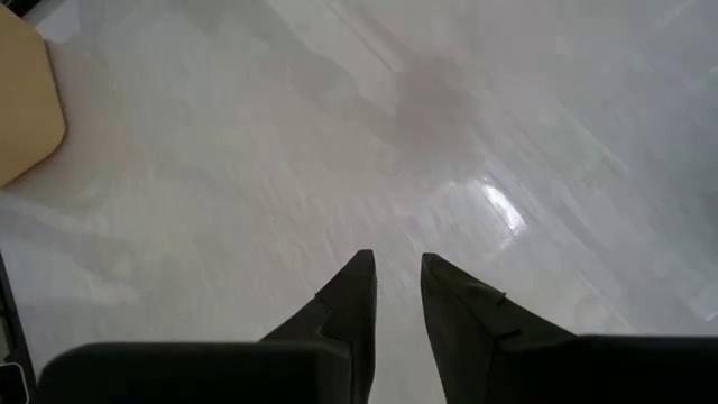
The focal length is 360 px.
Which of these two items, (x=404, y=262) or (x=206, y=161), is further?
(x=206, y=161)

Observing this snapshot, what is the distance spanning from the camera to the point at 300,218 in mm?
299

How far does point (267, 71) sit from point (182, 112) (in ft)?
0.321

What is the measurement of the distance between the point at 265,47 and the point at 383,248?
0.228 m

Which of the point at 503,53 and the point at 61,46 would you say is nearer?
the point at 503,53

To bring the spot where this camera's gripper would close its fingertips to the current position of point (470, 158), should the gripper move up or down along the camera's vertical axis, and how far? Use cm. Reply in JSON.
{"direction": "up", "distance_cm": 5.2}

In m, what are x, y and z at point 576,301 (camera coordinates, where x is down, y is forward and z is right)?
(0.064, 0.234, 0.138)

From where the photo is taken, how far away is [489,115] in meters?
0.277

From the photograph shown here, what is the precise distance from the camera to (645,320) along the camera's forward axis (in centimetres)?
22.2

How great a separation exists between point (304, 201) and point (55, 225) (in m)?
0.281

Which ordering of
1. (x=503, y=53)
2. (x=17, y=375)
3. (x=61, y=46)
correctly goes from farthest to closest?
(x=61, y=46)
(x=17, y=375)
(x=503, y=53)

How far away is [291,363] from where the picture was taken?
3.3cm

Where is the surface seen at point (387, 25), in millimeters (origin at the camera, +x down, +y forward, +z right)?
(-158, 319, 20)

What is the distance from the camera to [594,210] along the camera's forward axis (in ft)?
0.797

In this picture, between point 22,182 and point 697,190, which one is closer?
point 697,190

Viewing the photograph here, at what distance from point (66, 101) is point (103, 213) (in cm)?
15.5

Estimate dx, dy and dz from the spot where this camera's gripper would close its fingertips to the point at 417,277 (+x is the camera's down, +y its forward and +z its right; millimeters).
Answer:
(36, 154, 28)

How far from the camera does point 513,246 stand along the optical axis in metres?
0.251

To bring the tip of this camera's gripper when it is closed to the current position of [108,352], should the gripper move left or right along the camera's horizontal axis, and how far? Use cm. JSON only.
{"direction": "left", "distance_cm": 3.4}

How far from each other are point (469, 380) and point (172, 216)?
0.330m

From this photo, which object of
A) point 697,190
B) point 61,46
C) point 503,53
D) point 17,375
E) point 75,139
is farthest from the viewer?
point 61,46

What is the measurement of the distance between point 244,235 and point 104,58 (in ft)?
0.942

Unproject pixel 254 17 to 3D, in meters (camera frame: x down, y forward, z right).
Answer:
(-0.187, 0.361, -0.112)

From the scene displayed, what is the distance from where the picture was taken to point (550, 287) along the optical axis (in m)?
0.239

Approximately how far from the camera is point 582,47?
27.0 centimetres

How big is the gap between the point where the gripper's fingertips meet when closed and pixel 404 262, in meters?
0.163

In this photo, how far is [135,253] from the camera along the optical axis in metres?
0.335
